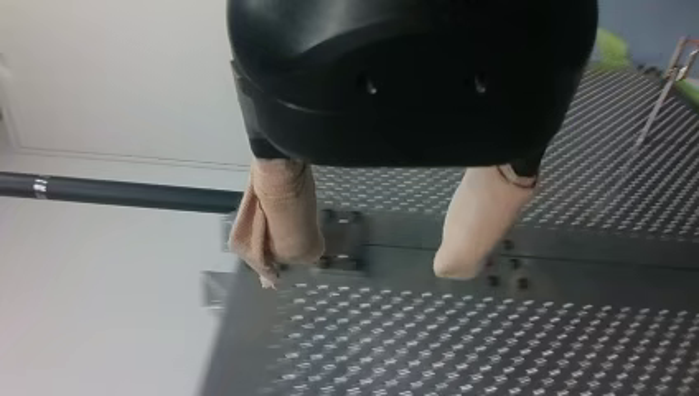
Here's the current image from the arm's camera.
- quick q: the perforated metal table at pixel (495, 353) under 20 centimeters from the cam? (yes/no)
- no
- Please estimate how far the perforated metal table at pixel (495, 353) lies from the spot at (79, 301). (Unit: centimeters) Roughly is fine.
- It's about 115 centimeters.
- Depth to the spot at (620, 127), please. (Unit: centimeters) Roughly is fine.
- Close to 86 centimeters.
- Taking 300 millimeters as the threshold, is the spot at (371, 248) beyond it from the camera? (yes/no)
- yes
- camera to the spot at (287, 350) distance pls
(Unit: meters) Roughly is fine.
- That's 0.41 meters.
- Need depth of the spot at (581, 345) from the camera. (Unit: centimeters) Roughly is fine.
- It's roughly 45 centimeters from the lens.
